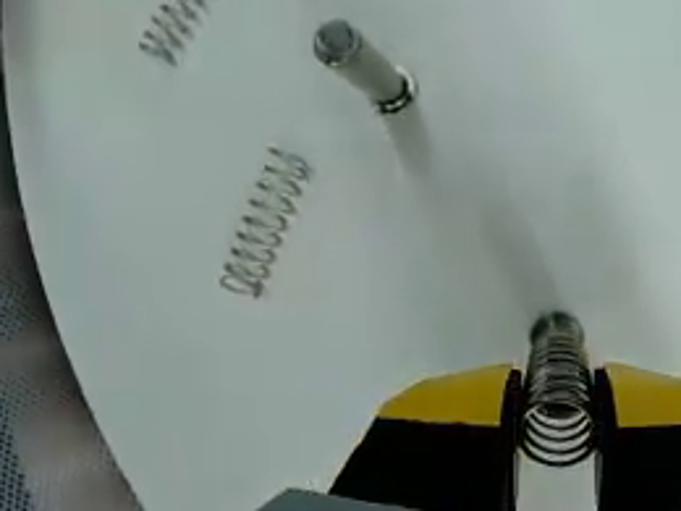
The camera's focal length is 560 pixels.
**Question:** Let me know whether the spot at pixel (627, 349) is farther from the camera than 72 mm. Return a boolean.
**Answer:** true

**Question:** Which one's further back, the spot at pixel (328, 111) or the spot at pixel (74, 48)? Answer in a sentence.
**Answer:** For the spot at pixel (328, 111) versus the spot at pixel (74, 48), the deeper object is the spot at pixel (74, 48).

**Question:** For the spot at pixel (237, 205) and the spot at pixel (433, 14), which is farther from the camera? Answer in a sentence.
**Answer:** Between the spot at pixel (237, 205) and the spot at pixel (433, 14), the greater distance from the camera belongs to the spot at pixel (237, 205).

